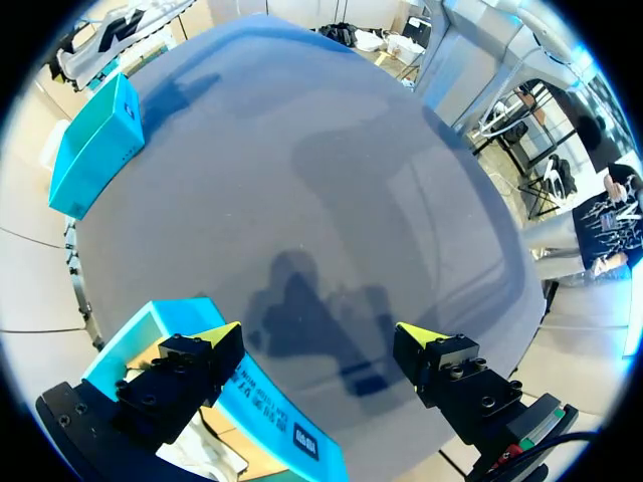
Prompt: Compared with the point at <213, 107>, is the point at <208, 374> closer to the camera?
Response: yes

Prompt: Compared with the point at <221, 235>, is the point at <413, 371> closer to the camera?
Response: yes

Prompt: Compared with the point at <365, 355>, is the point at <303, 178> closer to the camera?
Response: no

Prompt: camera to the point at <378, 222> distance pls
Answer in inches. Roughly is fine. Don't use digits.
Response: thirteen inches

